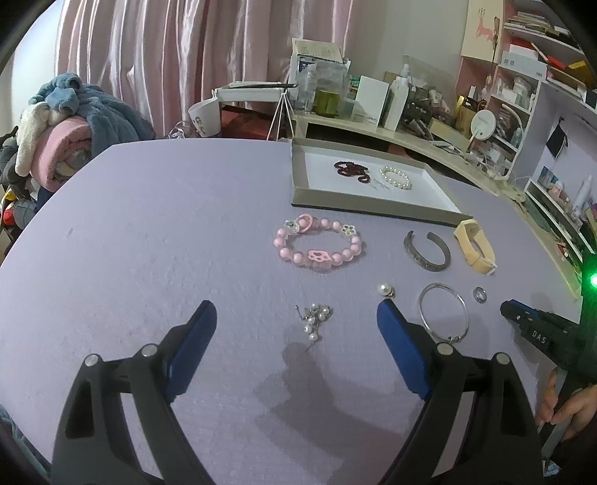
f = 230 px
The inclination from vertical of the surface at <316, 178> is 89 degrees.
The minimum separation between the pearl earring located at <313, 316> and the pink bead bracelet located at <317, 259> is 3.8 cm.
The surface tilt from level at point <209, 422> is 0 degrees.
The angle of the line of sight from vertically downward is 47 degrees.
